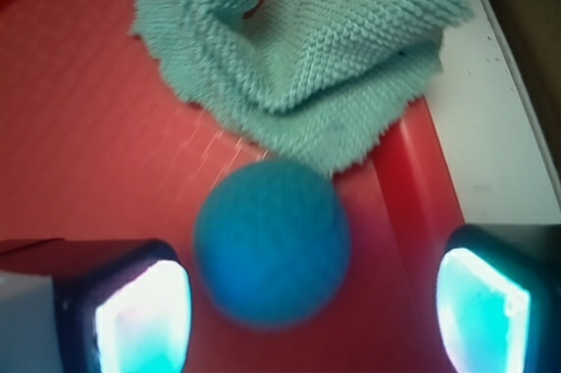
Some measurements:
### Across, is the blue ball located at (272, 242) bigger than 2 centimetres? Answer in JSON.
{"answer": true}

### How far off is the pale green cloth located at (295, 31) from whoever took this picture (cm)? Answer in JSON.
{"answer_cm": 9.3}

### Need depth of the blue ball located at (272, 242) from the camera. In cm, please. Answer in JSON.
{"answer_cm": 7.0}

